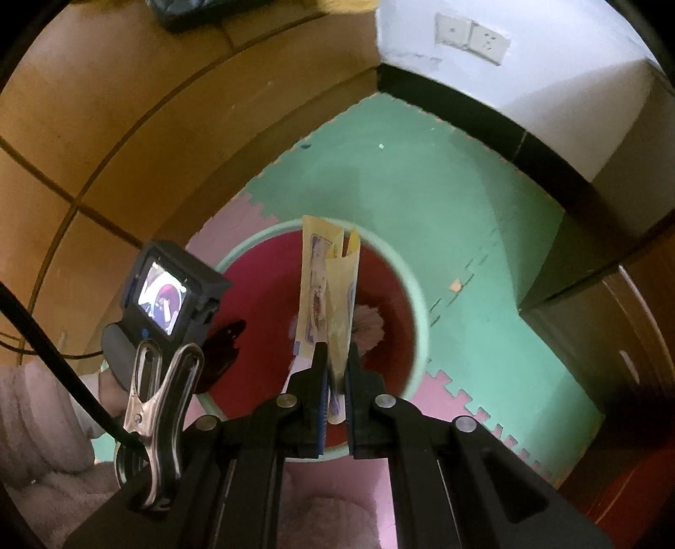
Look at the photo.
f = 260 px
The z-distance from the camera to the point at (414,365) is 8 inches.
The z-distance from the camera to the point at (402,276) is 9 inches.
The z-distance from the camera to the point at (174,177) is 17 inches.
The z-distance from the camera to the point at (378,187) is 22 inches.
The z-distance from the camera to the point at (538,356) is 15 inches.
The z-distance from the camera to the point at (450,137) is 23 inches.
